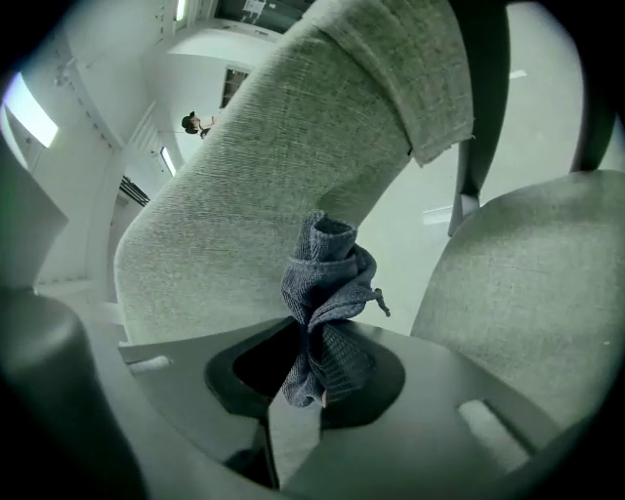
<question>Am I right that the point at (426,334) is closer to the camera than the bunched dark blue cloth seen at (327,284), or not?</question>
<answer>no</answer>
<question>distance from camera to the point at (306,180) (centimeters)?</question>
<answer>9.1</answer>
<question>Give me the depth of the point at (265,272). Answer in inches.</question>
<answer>5.1</answer>
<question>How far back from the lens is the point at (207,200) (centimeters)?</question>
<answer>8.5</answer>
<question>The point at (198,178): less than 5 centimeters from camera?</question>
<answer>no</answer>
